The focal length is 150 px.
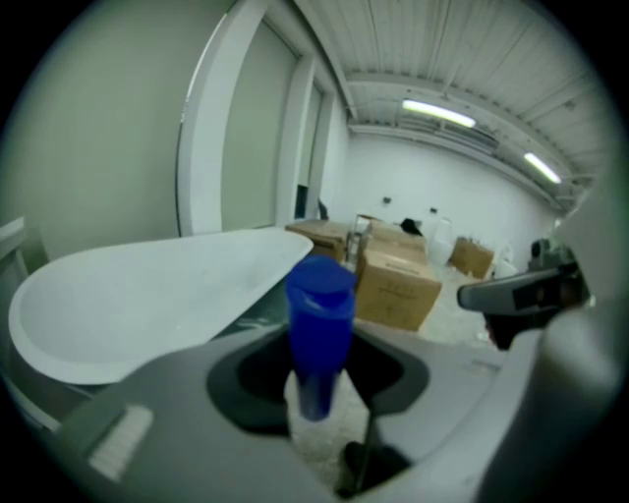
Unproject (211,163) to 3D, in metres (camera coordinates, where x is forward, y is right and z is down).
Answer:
(0.660, -0.584, -0.501)

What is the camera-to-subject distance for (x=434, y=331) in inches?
35.89

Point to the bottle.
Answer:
(318,323)

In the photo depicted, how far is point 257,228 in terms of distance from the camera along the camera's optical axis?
136.0cm

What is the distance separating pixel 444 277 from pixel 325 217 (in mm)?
2099

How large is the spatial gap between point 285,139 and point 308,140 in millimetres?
662

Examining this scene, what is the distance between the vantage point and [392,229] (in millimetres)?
1223

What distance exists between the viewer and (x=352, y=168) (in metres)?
2.991

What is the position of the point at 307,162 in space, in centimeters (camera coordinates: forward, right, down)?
(192.3, -12.3, -128.3)

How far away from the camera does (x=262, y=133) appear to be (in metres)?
1.041

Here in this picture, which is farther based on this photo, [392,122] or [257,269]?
[392,122]

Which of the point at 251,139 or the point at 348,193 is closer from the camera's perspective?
the point at 251,139

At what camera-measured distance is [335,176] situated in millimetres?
2526

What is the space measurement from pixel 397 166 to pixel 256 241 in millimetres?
3286

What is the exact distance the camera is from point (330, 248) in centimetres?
104.3

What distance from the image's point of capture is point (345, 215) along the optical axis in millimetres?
3337

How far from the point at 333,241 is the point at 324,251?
0.097 meters

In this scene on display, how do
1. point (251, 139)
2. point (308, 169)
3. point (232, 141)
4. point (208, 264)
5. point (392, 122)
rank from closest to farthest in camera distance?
point (208, 264) → point (232, 141) → point (251, 139) → point (308, 169) → point (392, 122)
